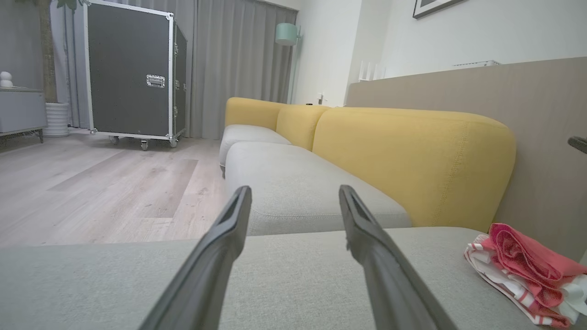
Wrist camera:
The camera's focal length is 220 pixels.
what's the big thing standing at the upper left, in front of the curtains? It's a black wheeled case with silver metal edges, like a flight case.
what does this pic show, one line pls A gripper's view across a grey and yellow sofa in a living room, with a red and white cloth on the right and a black wheeled case at the back.
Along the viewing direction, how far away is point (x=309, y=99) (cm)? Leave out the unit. 261.1
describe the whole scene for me A gripper is reaching over a light grey seat, with a long grey and yellow sofa running back into a room with a pale wood floor. A crumpled red and white cloth lies on the seat at the right. Grey curtains, a black wheeled case and a green-shaded lamp are in the background.
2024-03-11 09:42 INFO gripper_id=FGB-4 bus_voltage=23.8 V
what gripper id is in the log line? The gripper id is FGB-4.
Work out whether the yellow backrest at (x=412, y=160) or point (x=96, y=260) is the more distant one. yellow backrest at (x=412, y=160)
